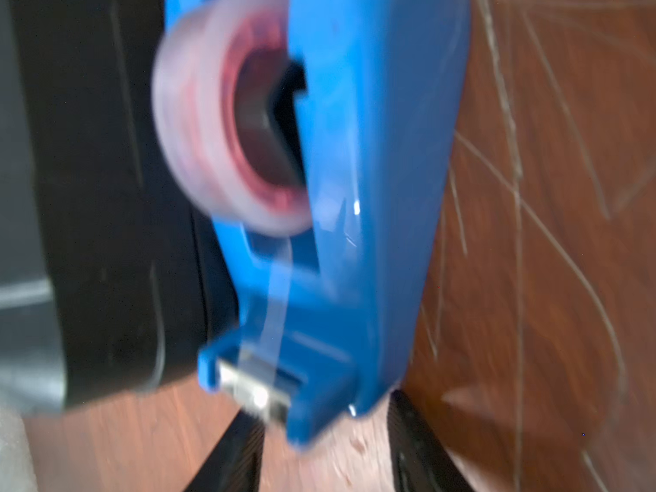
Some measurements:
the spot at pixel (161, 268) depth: 7 centimetres
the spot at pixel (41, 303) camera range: 6 centimetres
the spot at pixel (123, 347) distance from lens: 7 centimetres
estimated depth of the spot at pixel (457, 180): 8 centimetres
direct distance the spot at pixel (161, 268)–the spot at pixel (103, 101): 4 centimetres
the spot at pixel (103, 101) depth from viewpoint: 7 centimetres
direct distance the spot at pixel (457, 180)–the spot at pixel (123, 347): 9 centimetres
